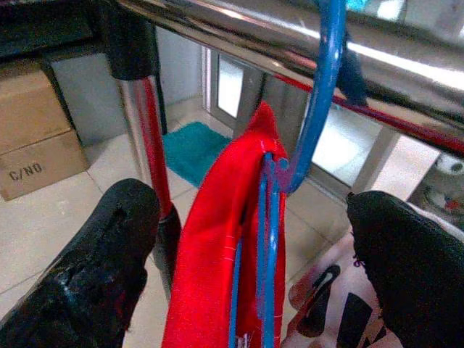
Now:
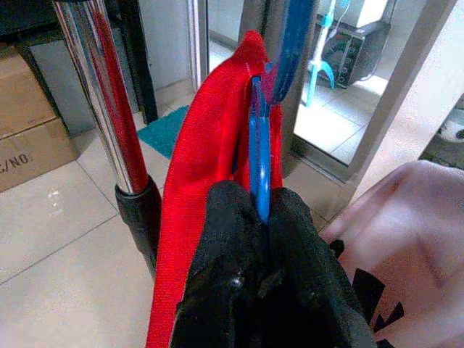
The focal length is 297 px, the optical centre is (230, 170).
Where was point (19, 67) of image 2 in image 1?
[40, 82]
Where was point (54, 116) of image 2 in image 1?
[69, 128]
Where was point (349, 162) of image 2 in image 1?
[351, 184]
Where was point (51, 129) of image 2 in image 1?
[65, 140]
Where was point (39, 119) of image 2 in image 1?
[55, 131]
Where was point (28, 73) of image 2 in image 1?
[48, 88]
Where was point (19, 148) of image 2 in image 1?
[34, 158]
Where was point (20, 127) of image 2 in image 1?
[36, 137]
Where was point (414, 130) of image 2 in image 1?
[414, 160]
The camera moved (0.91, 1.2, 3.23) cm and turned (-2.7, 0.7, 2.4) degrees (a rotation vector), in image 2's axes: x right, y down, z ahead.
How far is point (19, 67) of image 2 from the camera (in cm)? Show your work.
Same point in image 1: (40, 82)
Lens distortion: small
Without the rotation = (40, 82) rotated by (2.7, -0.7, -2.4) degrees = (28, 74)
Disparity in x = 28 - 19 = 9 px, too small to triangulate
Depth ~ 101.2 cm
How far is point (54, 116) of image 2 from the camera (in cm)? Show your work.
Same point in image 1: (69, 128)
Lens distortion: small
Without the rotation = (69, 128) rotated by (2.7, -0.7, -2.4) degrees = (61, 120)
Disparity in x = 61 - 54 = 7 px, too small to triangulate
Depth ~ 115.2 cm
